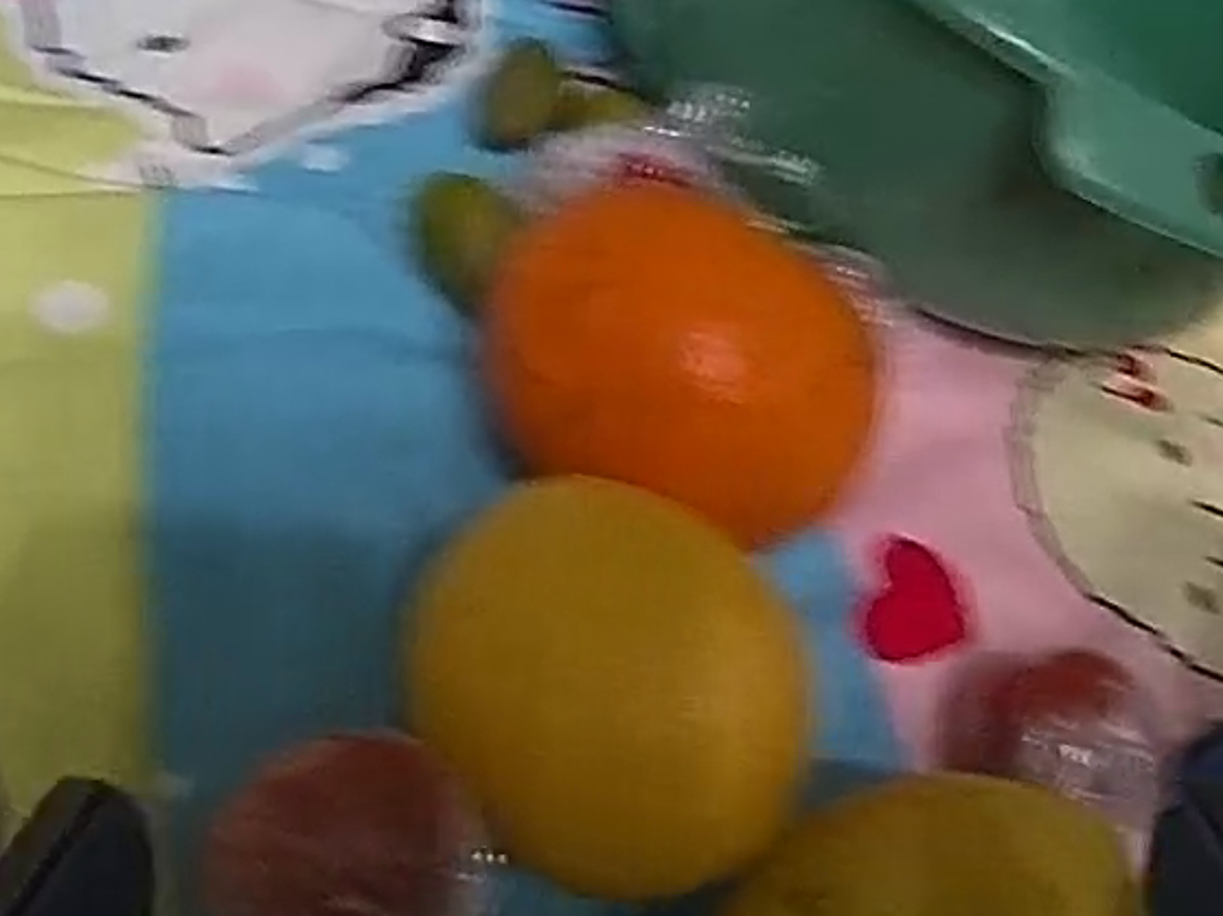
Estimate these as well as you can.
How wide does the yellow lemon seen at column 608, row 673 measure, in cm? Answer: 5
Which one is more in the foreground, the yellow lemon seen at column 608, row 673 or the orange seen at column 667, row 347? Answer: yellow lemon
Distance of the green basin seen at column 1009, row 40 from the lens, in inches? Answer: 8
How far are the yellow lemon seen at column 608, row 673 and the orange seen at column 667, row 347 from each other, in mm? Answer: 53
